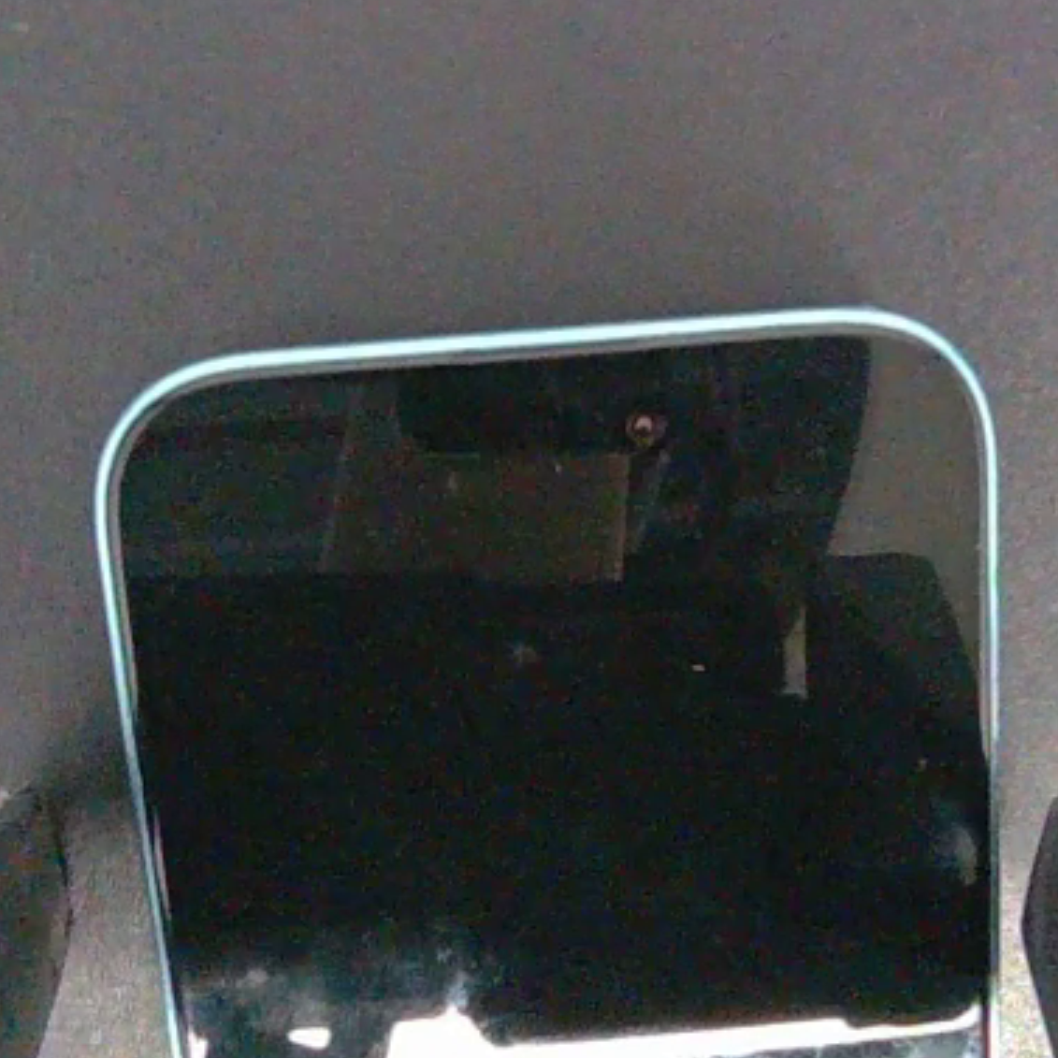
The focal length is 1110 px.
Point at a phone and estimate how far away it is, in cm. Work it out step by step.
Pixel: (557, 700)
Edges: (124, 732), (994, 732)
Size in pixels = 994 - 124 = 870 px
Real size ≈ 7.5 cm
Distance from the camera = focal length · real size / size in pixels = 1110 · 7.5 / 870 = 9.6 cm
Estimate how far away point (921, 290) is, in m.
0.096
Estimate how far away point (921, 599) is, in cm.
9.6
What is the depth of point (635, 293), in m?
0.094
